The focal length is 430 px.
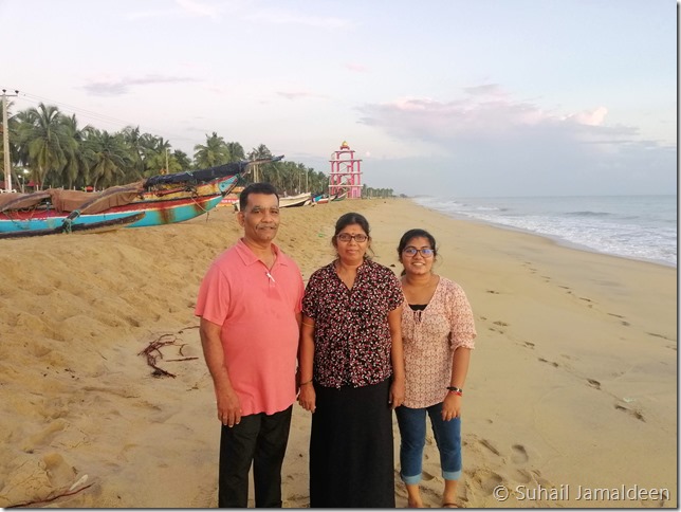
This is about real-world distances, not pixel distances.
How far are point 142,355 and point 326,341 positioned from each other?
9.56 ft

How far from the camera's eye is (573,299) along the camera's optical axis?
25.2ft

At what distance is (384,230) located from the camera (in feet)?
70.2

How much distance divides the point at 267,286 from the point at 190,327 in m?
3.55

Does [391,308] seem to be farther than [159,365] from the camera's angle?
No

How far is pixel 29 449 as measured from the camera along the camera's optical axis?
8.16 ft

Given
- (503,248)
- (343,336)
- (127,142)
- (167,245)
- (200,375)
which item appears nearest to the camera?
(343,336)

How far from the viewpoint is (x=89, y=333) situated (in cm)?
433

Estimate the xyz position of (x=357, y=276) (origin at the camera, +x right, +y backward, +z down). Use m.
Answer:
(0.09, -2.09, 0.10)

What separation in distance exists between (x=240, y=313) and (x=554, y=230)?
2685cm

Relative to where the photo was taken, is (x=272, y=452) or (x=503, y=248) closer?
(x=272, y=452)

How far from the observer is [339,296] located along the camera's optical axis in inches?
80.8

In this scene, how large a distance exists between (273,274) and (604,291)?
8.65 meters

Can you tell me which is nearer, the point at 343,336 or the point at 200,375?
the point at 343,336

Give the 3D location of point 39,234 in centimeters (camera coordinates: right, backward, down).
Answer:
(-751, -1065, -54)

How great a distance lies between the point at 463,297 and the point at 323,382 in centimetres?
89

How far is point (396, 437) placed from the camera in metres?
3.15

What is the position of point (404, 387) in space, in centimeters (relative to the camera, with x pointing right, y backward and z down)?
(34, -229, 71)

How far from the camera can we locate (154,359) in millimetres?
4203

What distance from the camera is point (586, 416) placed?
11.5 ft

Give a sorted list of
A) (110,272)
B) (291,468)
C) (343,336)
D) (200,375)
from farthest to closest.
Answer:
(110,272)
(200,375)
(291,468)
(343,336)

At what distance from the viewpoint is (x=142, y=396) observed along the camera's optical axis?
344cm

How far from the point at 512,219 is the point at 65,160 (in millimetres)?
40140
